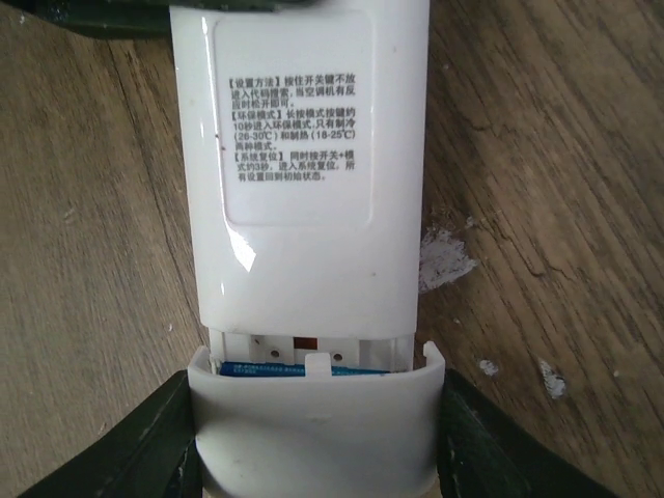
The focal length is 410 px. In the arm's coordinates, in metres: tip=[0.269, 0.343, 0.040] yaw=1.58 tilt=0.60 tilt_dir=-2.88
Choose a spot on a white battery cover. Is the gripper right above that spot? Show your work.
White battery cover: at (316, 425)
Where the gripper would land: (336, 395)
Gap right in the picture ≈ -0.001 m
Gap up in the picture ≈ -0.003 m
Picture right, in the arm's axes = (cos(yaw), sin(yaw)) = (cos(1.58), sin(1.58)) = (-0.009, 1.000)
Picture up, in the arm's axes = (-sin(yaw), cos(yaw)) = (-1.000, -0.009)
Move = gap right × picture right + gap up × picture up = -0.001 × (-0.009, 1.000) + (-0.003) × (-1.000, -0.009) = (0.003, -0.001) m
Target = tip + move = (0.269, 0.343) + (0.003, -0.001) = (0.272, 0.342) m
Length of the move = √(0.003² + (-0.001)²) = 0.003 m
Lined up (within 0.02 m)? 0.003 < 0.02, so yes
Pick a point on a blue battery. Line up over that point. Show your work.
Blue battery: at (265, 367)
Where the gripper would land: (336, 395)
Gap right in the picture ≈ -0.016 m
Gap up in the picture ≈ 0.006 m
Picture right, in the arm's axes = (cos(yaw), sin(yaw)) = (cos(1.58), sin(1.58)) = (-0.009, 1.000)
Picture up, in the arm's axes = (-sin(yaw), cos(yaw)) = (-1.000, -0.009)
Move = gap right × picture right + gap up × picture up = -0.016 × (-0.009, 1.000) + 0.006 × (-1.000, -0.009) = (-0.006, -0.016) m
Target = tip + move = (0.269, 0.343) + (-0.006, -0.016) = (0.263, 0.327) m
Length of the move = √((-0.006)² + (-0.016)²) = 0.017 m
Lined up before moving (within 0.02 m)? 0.017 < 0.02, so yes
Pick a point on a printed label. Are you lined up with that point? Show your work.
Printed label: at (299, 125)
Where the gripper would land: (336, 395)
Gap right in the picture ≈ -0.004 m
Gap up in the picture ≈ 0.057 m
Picture right, in the arm's axes = (cos(yaw), sin(yaw)) = (cos(1.58), sin(1.58)) = (-0.009, 1.000)
Picture up, in the arm's axes = (-sin(yaw), cos(yaw)) = (-1.000, -0.009)
Move = gap right × picture right + gap up × picture up = -0.004 × (-0.009, 1.000) + 0.057 × (-1.000, -0.009) = (-0.057, -0.005) m
Target = tip + move = (0.269, 0.343) + (-0.057, -0.005) = (0.212, 0.338) m
Length of the move = √((-0.057)² + (-0.005)²) = 0.057 m
Lined up (within 0.02 m)? 0.057 ≥ 0.02, so no
